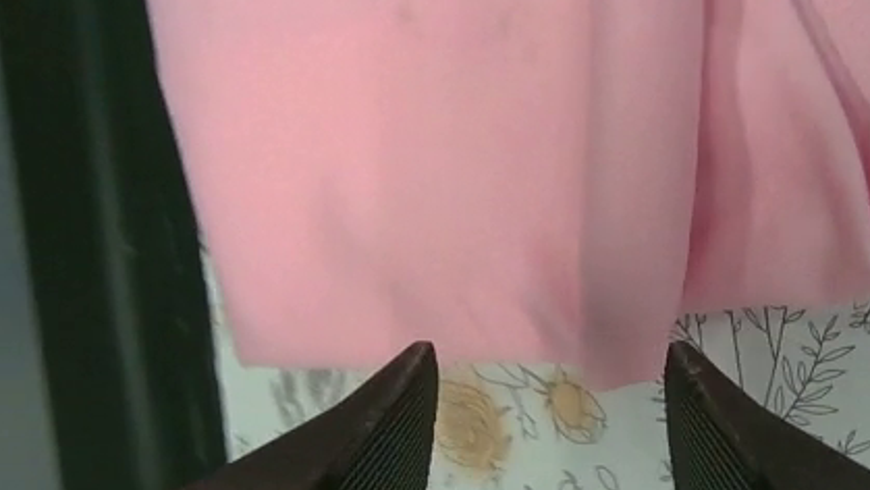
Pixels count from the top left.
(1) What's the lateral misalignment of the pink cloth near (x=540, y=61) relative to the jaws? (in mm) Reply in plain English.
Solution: Centering the tool tip on the pink cloth near (x=540, y=61) calls for a sideways translation of 3 mm to the left.
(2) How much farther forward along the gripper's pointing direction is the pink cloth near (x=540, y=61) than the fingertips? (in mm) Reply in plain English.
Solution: In the gripper's forward direction, the gap from the tips to the pink cloth near (x=540, y=61) measures 86 mm.
